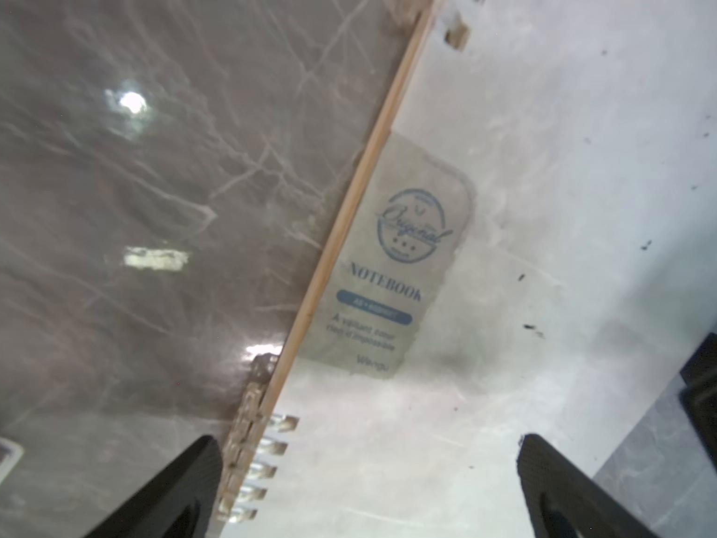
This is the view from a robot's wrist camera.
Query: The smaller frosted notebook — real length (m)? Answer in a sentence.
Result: The estimated length of the smaller frosted notebook is 0.069 m.
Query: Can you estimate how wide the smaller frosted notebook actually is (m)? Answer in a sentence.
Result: For the smaller frosted notebook, the width is 0.034 m.
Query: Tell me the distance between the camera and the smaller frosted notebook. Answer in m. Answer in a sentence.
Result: The smaller frosted notebook has a depth from the camera of 0.097 m.
